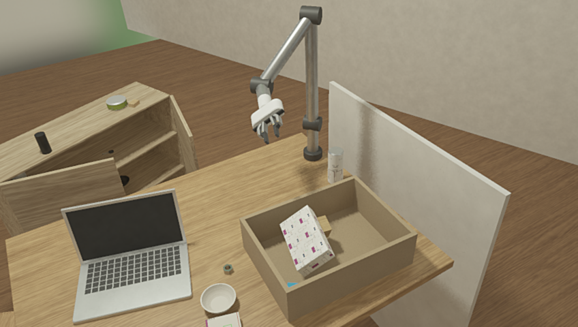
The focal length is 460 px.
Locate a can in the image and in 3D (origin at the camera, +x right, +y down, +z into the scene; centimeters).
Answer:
(335, 164), at (15.8, 0.3, 154.5)

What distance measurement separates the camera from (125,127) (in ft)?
7.317

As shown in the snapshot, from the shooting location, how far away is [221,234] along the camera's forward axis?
1.431 metres

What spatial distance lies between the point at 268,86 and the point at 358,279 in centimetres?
63.7

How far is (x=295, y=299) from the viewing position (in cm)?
112.7

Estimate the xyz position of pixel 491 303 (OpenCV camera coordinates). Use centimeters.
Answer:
(101.3, 70.0, 227.7)

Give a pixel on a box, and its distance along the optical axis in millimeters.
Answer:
(306, 241), 1224 millimeters

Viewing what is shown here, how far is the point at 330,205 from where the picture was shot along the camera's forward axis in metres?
1.454

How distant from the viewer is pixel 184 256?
1.348 m

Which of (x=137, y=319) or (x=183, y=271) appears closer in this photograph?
(x=137, y=319)

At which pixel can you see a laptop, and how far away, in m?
(129, 255), 1.362 m

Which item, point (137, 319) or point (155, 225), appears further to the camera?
point (155, 225)

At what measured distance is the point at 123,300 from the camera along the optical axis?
1231 millimetres

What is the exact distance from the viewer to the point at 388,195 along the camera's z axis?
1.750 metres

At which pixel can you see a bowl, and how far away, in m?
(218,298), 1.233 m

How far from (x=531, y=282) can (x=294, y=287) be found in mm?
1805

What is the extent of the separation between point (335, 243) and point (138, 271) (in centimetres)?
58.2

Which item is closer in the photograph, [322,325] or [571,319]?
[322,325]

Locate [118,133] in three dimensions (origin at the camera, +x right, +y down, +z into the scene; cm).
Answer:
(-81.8, -14.3, 219.3)

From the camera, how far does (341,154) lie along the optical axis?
1529 mm

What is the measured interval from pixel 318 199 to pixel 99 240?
656mm
